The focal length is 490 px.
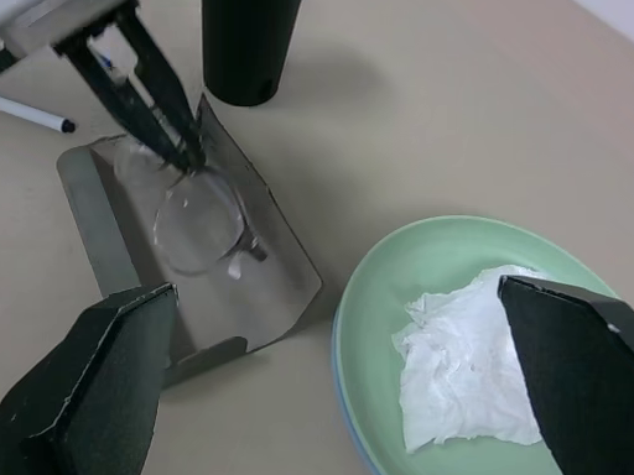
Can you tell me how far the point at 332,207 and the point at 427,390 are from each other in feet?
0.453

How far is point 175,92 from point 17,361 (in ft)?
0.508

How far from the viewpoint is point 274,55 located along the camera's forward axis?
1.140ft

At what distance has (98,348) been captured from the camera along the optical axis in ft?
0.224

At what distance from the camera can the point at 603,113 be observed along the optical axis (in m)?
0.487

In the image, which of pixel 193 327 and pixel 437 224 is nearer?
pixel 193 327

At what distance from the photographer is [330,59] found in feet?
1.425

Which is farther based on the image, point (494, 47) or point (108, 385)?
point (494, 47)

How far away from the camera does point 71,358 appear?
6.6 cm

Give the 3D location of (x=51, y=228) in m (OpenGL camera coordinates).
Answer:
(-0.158, 0.005, -0.278)

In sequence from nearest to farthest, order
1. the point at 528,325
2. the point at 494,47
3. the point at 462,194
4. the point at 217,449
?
the point at 528,325
the point at 217,449
the point at 462,194
the point at 494,47

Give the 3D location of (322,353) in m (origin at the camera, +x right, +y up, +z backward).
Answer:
(0.003, -0.065, -0.274)

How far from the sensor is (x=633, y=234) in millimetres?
397

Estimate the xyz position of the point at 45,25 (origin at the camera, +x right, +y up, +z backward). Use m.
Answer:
(-0.071, 0.056, -0.123)

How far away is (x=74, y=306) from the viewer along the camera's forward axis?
25.5 cm

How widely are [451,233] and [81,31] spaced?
9.38 inches

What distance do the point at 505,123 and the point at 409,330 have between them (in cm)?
24.7

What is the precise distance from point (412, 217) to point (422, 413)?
0.146 metres

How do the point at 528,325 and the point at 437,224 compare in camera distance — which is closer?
the point at 528,325

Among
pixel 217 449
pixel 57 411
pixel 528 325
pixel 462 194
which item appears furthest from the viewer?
pixel 462 194

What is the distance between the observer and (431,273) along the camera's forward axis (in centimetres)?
30.9

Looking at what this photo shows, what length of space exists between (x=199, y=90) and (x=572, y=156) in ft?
1.046

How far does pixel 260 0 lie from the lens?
30.6 cm
